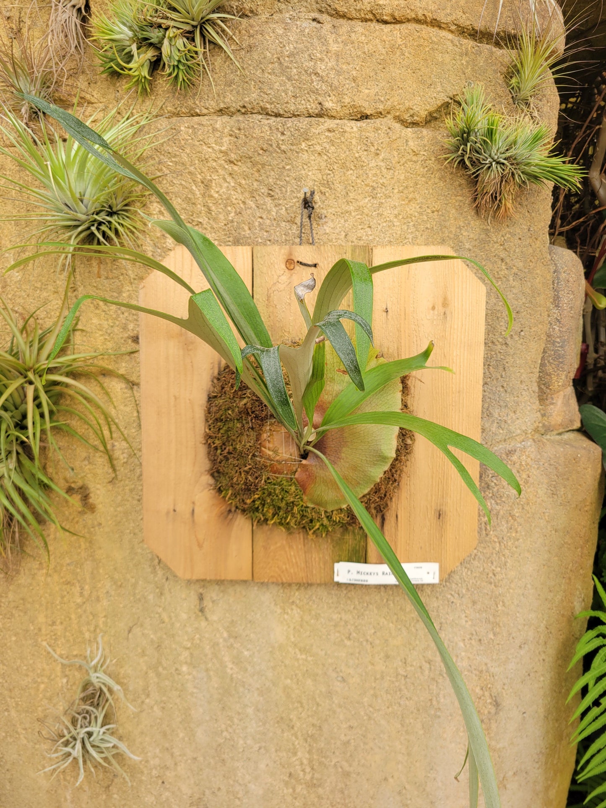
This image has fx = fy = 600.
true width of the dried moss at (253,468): 0.247 m
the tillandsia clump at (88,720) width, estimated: 0.095 m
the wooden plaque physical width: 0.461 m
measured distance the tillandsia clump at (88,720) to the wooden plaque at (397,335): 0.646 m
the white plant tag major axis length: 0.127 m
